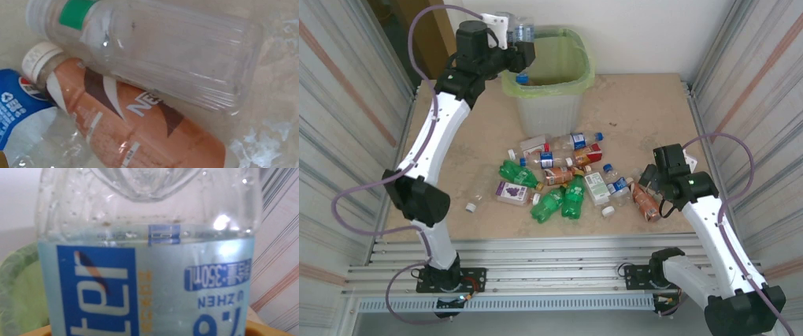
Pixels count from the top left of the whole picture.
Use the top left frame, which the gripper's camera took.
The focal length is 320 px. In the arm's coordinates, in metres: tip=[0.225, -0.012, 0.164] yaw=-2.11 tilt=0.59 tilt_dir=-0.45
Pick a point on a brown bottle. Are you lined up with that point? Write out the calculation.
Brown bottle: at (141, 147)
Spot straight below the gripper: (176, 128)
Offset right in the picture ≈ -0.021 m
Offset up in the picture ≈ -0.010 m
Picture right, in the arm's axes = (cos(yaw), sin(yaw)) = (cos(-2.11), sin(-2.11)) = (-0.513, -0.858)
Picture up, in the arm's axes = (-sin(yaw), cos(yaw)) = (0.858, -0.513)
Move = offset right × picture right + offset up × picture up = -0.021 × (-0.513, -0.858) + (-0.010) × (0.858, -0.513) = (0.002, 0.023) m
New position = tip + move = (0.225, -0.012) + (0.002, 0.023) = (0.227, 0.011) m
Length of the move = √(0.002² + 0.023²) = 0.023 m
Lined up (within 0.02 m)? 0.023 ≥ 0.02, so no
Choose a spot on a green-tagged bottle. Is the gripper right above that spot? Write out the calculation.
Green-tagged bottle: at (149, 51)
Spot straight below the gripper: (176, 128)
Offset right in the picture ≈ -0.016 m
Offset up in the picture ≈ 0.048 m
Picture right, in the arm's axes = (cos(yaw), sin(yaw)) = (cos(-2.11), sin(-2.11)) = (-0.513, -0.858)
Picture up, in the arm's axes = (-sin(yaw), cos(yaw)) = (0.858, -0.513)
Move = offset right × picture right + offset up × picture up = -0.016 × (-0.513, -0.858) + 0.048 × (0.858, -0.513) = (0.049, -0.011) m
New position = tip + move = (0.225, -0.012) + (0.049, -0.011) = (0.274, -0.023) m
Length of the move = √(0.049² + (-0.011)²) = 0.050 m
Lined up (within 0.02 m)? 0.050 ≥ 0.02, so no
